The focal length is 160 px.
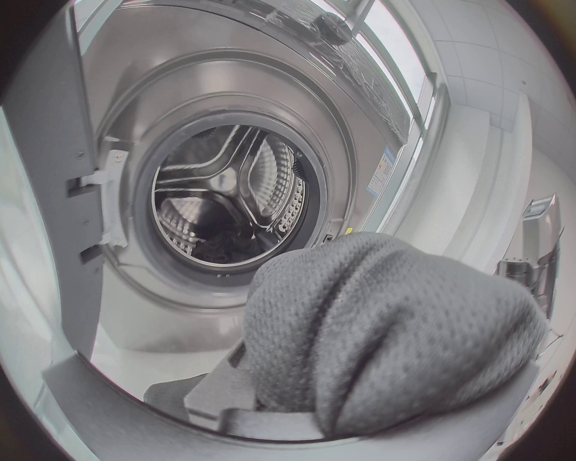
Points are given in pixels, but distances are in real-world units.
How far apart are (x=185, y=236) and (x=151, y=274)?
11.76 inches

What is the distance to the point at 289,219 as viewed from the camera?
574 millimetres

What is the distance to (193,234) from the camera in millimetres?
494

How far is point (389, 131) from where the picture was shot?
259 mm

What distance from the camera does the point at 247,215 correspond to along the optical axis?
1.795 ft

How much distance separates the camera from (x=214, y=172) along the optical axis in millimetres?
410

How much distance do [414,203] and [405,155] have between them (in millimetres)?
687

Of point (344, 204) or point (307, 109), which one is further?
point (344, 204)

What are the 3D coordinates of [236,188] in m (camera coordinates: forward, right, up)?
(0.473, -0.165, 0.130)

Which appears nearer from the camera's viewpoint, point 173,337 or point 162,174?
point 173,337

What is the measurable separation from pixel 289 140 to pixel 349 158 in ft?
0.416

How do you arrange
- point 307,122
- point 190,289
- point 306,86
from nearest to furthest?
point 306,86 → point 307,122 → point 190,289

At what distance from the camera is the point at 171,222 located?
429 mm

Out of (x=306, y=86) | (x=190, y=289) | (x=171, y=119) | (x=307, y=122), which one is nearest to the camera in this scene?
(x=171, y=119)

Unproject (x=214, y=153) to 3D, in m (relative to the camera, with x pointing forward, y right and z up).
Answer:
(0.394, -0.210, 0.218)

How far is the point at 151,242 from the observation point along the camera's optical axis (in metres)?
0.178

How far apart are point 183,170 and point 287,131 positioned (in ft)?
1.165

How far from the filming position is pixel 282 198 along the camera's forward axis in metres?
0.594

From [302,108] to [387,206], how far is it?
203.5 cm

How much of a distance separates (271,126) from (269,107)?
0.084 ft

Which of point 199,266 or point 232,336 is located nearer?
point 199,266

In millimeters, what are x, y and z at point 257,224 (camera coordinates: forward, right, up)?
(589, -116, 23)

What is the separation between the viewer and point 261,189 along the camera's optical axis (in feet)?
1.756
